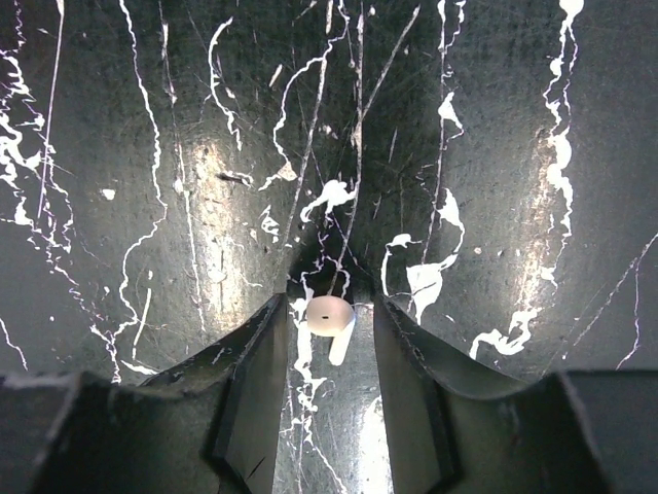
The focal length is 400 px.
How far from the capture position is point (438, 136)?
0.442 feet

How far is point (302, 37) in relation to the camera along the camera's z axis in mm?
126

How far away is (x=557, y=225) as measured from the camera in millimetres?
144

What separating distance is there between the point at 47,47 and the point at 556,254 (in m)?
0.189

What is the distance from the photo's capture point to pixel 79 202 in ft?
0.486

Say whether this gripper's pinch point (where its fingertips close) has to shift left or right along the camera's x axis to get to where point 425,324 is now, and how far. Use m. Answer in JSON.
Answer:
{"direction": "right", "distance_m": 0.038}

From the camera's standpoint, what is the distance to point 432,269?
152 millimetres

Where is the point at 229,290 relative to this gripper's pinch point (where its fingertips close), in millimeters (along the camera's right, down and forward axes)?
(-39, -4, 9)

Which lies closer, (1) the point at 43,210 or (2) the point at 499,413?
(2) the point at 499,413

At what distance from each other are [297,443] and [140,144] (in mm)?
143

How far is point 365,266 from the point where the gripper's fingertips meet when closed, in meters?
0.020

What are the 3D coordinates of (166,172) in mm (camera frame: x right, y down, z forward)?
(-60, -28, 143)

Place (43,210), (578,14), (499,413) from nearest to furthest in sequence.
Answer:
(499,413) < (578,14) < (43,210)

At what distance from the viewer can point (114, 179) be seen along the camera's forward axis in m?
0.145

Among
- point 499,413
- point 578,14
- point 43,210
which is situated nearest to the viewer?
point 499,413

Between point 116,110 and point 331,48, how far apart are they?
0.076 meters

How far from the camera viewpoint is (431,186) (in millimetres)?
141

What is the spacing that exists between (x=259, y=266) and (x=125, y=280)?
5.5 cm

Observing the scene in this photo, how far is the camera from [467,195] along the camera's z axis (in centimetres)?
14.1

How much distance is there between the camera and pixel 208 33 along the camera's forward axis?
12.7 cm

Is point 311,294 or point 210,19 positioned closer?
point 210,19

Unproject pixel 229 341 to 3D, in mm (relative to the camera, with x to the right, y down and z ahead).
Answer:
(-26, 22, 100)

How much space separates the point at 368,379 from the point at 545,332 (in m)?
0.074

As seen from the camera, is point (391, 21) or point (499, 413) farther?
point (391, 21)

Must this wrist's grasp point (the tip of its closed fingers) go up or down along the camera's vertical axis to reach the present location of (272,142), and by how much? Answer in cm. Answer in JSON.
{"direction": "up", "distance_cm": 5.7}

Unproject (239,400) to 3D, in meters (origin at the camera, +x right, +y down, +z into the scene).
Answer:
(-0.017, 0.028, 0.074)

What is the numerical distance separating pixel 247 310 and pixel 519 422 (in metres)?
0.134
